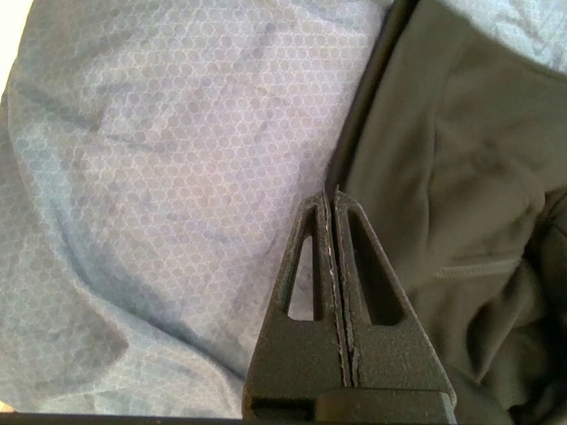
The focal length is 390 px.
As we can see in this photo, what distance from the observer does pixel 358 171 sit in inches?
10.31

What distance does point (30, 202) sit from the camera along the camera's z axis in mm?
223

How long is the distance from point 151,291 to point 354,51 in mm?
211

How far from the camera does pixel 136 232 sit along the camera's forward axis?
0.782ft

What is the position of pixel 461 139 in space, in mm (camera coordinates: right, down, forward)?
(138, -57, 291)

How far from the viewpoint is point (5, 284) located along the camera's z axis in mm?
233

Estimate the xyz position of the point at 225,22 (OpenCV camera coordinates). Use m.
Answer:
(-0.035, -0.116, 0.235)

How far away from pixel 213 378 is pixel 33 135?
0.196m

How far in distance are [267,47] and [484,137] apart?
0.181 metres

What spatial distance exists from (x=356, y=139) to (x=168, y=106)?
12.6 centimetres

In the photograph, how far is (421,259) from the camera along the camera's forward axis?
0.283m

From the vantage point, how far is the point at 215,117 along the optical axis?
241 mm

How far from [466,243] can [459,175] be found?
5.4 centimetres

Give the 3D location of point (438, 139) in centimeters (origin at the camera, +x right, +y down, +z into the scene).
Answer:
(11.7, -5.5, 28.5)

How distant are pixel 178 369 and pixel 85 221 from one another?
11.5 centimetres

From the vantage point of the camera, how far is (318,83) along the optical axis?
258 millimetres

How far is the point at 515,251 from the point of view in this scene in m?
0.315

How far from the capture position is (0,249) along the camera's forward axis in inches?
9.10
